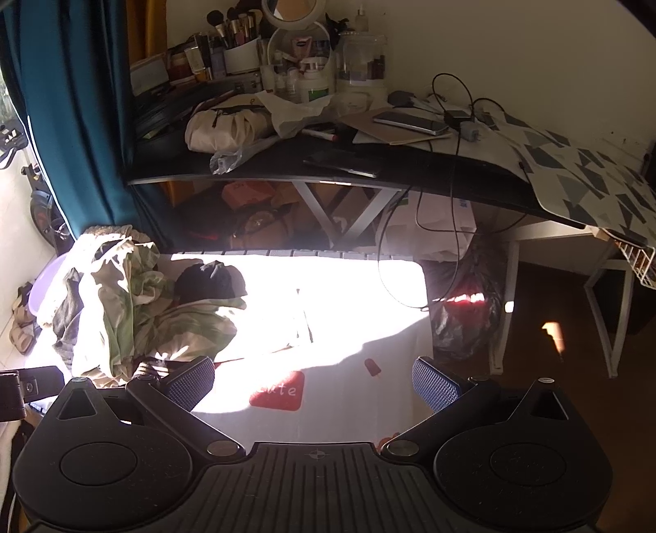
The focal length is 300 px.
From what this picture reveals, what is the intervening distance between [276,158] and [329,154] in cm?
11.7

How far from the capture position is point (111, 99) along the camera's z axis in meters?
0.515

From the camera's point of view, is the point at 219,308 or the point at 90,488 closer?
the point at 90,488

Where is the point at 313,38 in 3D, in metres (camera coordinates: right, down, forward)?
(0.005, -0.741, 0.696)

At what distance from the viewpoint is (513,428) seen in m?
0.056

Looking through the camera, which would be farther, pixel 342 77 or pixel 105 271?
pixel 342 77

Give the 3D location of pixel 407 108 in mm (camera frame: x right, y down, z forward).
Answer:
(262, -489, 713)

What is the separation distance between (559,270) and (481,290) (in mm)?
751

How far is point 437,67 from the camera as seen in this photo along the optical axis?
737 mm

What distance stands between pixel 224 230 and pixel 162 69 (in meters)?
0.571

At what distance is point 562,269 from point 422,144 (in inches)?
48.79

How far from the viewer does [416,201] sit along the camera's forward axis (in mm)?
887

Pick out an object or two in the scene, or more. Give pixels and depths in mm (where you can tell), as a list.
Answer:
- black desk (410, 172): 523 mm
- cable (380, 258)

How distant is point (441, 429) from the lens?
64 mm

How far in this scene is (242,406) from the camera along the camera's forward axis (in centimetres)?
49.1

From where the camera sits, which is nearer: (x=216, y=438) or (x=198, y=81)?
(x=216, y=438)

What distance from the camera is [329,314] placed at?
2.001 feet

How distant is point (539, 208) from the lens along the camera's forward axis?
18.27 inches
